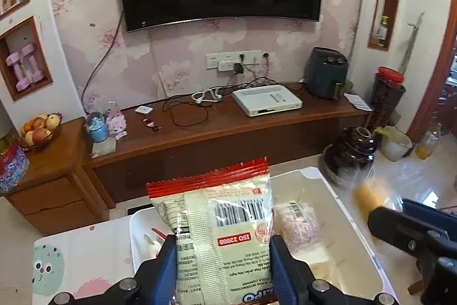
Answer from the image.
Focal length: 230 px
Where is the barcode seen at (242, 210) relative to the white snack bin seen at (363, 278) in the image, left or right?
Options: left | right
left
Which way, closer to the camera or farther from it, must the white snack bin seen at (363, 278) be carried to arrive at the barcode?
Options: closer | farther
closer
Vertically in the frame, which direction is the barcode from the white snack bin seen at (363, 278): down or up?
Options: up | down
up
